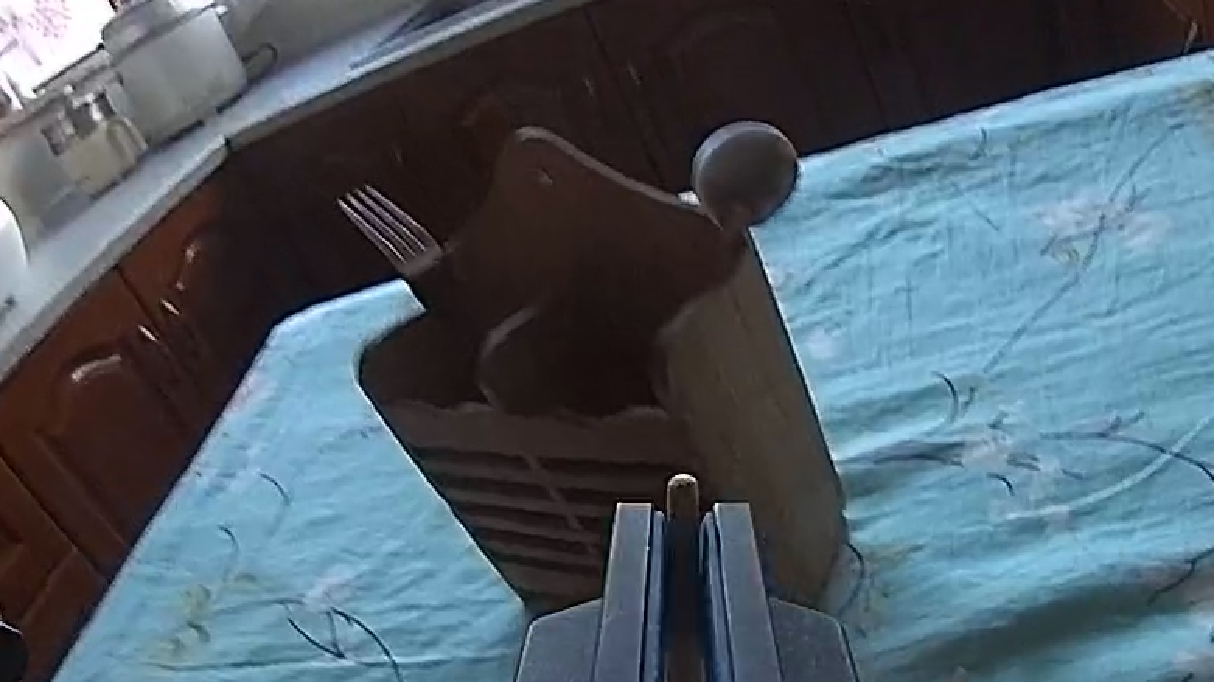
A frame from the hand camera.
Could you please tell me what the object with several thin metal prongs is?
It is a fork, standing with its prongs pointing upwards.
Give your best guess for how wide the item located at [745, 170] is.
1.3 in
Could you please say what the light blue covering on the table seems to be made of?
It seems to be made of fabric, as it has soft wrinkles and creases.
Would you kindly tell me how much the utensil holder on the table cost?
I'm sorry, but the photo can't show how much the holder cost.
